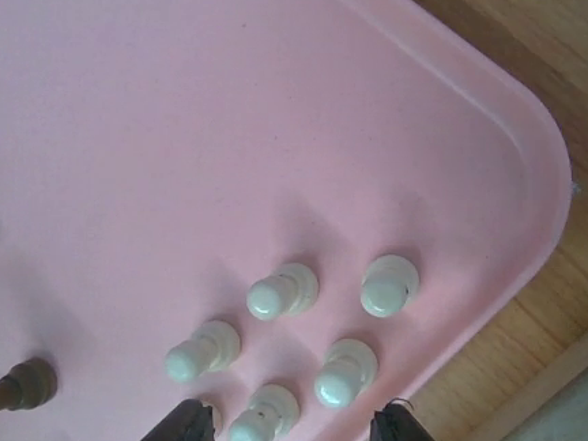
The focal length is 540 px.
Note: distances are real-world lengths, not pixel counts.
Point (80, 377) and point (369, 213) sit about 12.1 cm from each other.
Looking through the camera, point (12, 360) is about 20.0 cm away.
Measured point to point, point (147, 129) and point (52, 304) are 7.4 cm apart.
